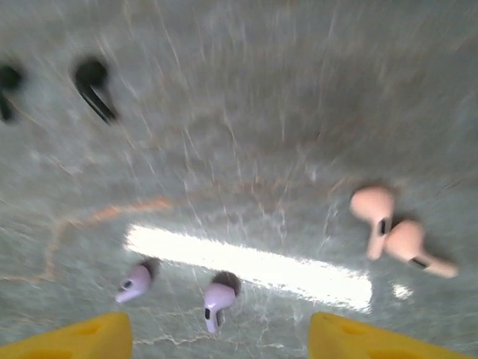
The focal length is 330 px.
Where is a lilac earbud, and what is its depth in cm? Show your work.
Position in the image: (219, 294)
Edge pixels: (206, 323), (225, 285)
Size in pixels = sqrt((225 - 206)^2 + (323 - 285)^2) = 42 px
Real size: about 2.3 cm
Distance = focal length * real size / size in pixels = 330 * 2.3 / 42 = 18.1 cm
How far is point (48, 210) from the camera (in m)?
0.20
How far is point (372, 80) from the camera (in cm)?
13.6
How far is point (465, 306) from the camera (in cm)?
14.8
